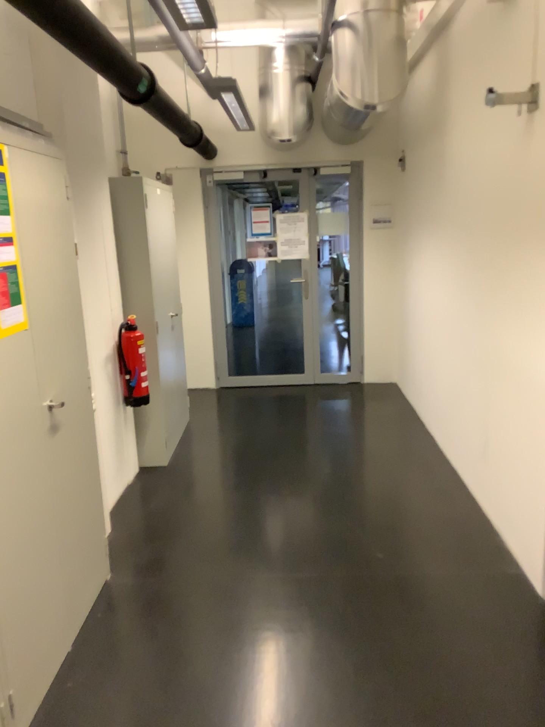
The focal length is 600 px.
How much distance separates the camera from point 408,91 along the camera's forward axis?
4.55 m

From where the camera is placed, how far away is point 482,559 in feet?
9.16

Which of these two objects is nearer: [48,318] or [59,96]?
[48,318]

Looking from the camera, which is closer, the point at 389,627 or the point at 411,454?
the point at 389,627

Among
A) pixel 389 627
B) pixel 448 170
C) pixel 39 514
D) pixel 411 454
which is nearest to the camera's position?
pixel 39 514

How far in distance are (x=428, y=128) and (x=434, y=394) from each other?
185 centimetres

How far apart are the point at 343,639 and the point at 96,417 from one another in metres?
1.81

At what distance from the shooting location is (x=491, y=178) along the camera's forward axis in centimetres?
292

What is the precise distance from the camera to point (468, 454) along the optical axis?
11.3 ft

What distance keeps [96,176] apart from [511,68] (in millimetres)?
2269

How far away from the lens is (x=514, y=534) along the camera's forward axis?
9.30 ft

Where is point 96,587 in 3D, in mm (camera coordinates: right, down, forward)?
(-777, 1032, 2668)

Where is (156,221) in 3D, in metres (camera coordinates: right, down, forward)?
(-0.75, -0.88, 3.92)

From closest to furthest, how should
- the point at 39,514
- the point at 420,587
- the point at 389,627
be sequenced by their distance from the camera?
1. the point at 39,514
2. the point at 389,627
3. the point at 420,587

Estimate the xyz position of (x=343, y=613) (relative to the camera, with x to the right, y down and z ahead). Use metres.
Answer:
(0.29, 1.05, 2.45)

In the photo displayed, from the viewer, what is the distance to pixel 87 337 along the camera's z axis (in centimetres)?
329

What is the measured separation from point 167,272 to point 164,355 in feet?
1.80

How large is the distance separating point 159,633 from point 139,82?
233 cm

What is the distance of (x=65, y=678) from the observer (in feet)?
7.08

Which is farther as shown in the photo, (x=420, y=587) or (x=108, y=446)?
(x=108, y=446)

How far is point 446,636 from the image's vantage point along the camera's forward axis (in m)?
2.29

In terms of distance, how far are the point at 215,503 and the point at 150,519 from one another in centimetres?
39

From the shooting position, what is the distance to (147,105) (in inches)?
112
